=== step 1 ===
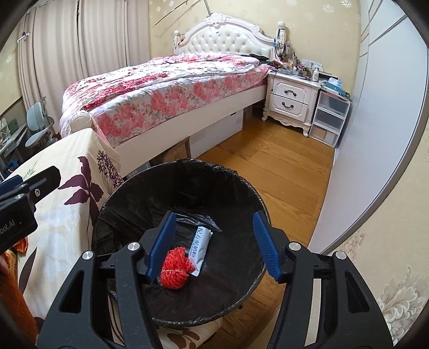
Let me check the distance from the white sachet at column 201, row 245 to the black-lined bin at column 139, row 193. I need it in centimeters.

15.3

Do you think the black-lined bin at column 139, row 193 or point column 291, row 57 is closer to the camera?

black-lined bin at column 139, row 193

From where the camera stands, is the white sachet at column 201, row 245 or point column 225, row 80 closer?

white sachet at column 201, row 245

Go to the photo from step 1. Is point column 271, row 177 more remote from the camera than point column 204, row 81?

Yes.

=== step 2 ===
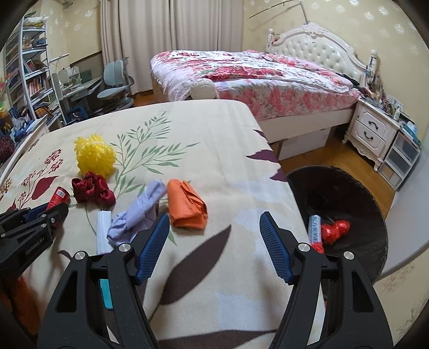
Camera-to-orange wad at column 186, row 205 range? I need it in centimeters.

14.4

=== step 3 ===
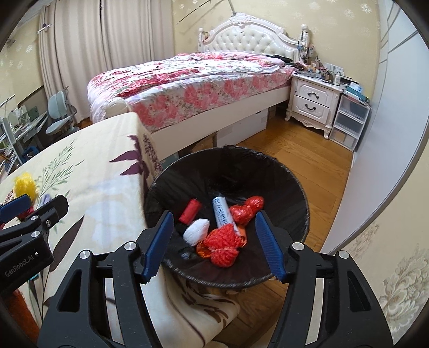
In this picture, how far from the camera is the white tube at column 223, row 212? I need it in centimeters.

33.0

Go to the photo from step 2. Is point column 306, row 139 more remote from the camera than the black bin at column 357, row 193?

Yes.

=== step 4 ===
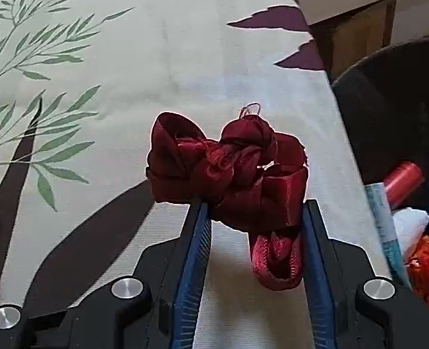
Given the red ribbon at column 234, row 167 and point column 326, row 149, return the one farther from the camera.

point column 326, row 149

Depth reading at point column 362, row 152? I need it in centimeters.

29.6

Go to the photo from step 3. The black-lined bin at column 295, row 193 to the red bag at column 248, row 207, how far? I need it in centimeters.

10.4

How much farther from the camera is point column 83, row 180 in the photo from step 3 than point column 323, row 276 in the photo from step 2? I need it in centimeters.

13.9

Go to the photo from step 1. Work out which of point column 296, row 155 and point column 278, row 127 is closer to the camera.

point column 296, row 155

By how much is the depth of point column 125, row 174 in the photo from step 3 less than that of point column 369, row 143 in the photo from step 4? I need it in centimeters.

9.0

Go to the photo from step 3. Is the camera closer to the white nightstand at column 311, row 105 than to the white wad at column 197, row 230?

No.

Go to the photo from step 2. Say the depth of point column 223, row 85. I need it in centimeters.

59.1

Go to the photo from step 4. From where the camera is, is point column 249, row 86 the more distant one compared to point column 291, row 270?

Yes.

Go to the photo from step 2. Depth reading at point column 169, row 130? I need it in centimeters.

27.0

